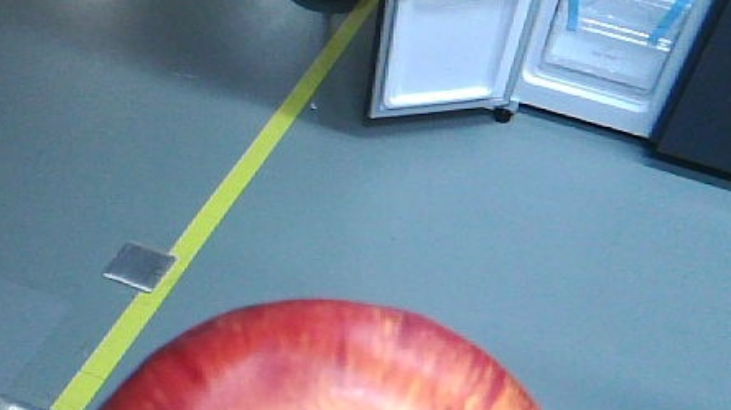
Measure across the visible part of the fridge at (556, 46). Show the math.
Physical size ≈ 75.8 cm
Opposite edges: (376, 46), (692, 46)
Apparent size = 692 - 376 = 316 px
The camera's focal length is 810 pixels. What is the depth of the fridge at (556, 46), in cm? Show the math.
Distance from the camera = focal length × physical size / apparent size = 810 × 75.8 / 316 = 194.3 cm
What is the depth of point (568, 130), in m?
2.162
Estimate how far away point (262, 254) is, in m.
1.801
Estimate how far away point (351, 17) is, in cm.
246.9
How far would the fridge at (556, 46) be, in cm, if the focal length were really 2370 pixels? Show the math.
Distance from the camera = focal length × physical size / apparent size = 2370 × 75.8 / 316 = 568.5 cm
